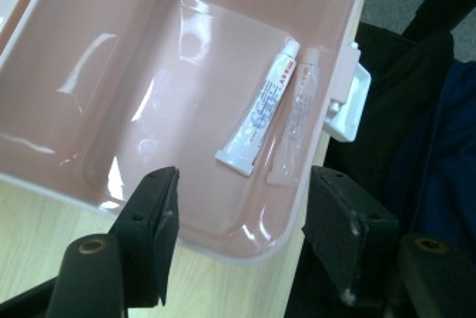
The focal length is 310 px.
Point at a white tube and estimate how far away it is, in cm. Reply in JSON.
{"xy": [261, 107], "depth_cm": 26.8}
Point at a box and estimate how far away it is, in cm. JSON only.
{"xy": [54, 107], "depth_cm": 20.3}
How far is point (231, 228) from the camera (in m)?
0.269
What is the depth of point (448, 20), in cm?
45.6
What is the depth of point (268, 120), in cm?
27.0
